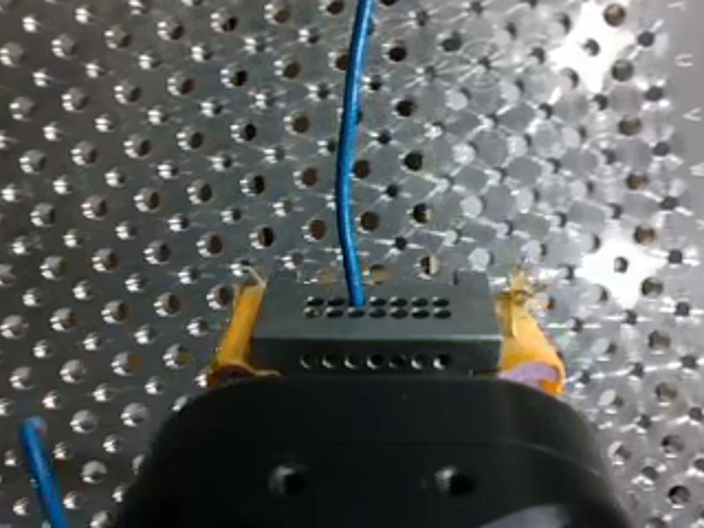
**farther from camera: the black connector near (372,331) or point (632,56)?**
Point (632,56).

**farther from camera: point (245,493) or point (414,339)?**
Point (414,339).

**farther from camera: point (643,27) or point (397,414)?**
Point (643,27).

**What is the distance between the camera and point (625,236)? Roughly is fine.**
0.25 m.

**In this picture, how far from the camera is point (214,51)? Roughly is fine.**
0.25 m.

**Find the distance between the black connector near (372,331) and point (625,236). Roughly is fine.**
0.17 m.

